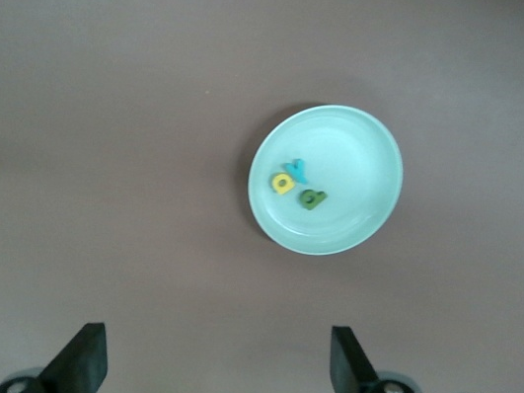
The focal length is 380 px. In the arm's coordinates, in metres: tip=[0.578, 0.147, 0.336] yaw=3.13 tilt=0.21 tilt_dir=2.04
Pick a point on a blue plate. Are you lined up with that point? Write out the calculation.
Blue plate: at (348, 153)
Going straight down, the gripper lands at: (209, 163)
Gap right in the image ≈ 0.179 m
Gap up in the image ≈ 0.010 m
Image right, in the arm's axes = (cos(yaw), sin(yaw)) = (cos(3.13), sin(3.13)) = (-1.000, 0.012)
Image up, in the arm's axes = (-sin(yaw), cos(yaw)) = (-0.012, -1.000)
Move = gap right · image right + gap up · image up = 0.179 · (-1.000, 0.012) + 0.010 · (-0.012, -1.000) = (-0.179, -0.008) m
Goal = tip + move = (0.578, 0.147) + (-0.179, -0.008) = (0.399, 0.139) m
Length of the move = √((-0.179)² + (-0.008)²) = 0.179 m
Lined up (within 0.02 m)? 0.179 ≥ 0.02, so no
